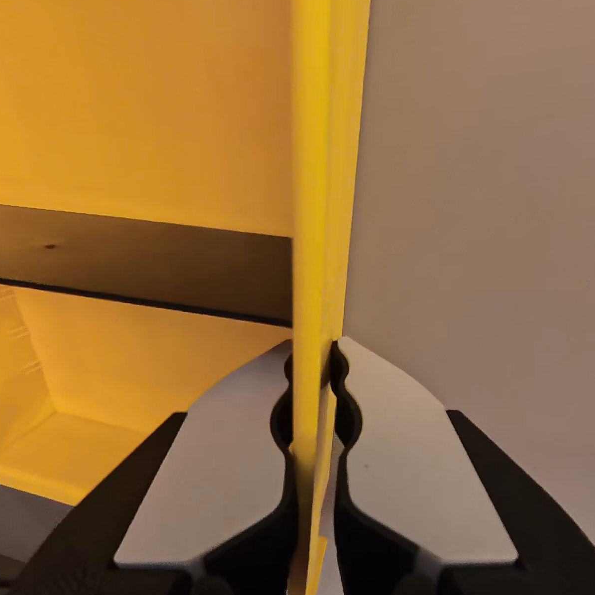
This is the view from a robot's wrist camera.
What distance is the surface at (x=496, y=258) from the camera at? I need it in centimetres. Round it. 15
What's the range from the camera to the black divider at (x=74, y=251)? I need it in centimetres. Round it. 15
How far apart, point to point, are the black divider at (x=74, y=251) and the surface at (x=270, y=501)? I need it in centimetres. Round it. 12
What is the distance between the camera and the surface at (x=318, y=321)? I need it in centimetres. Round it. 9
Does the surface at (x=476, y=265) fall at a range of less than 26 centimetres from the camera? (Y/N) Y.
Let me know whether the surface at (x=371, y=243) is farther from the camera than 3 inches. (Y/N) Y.
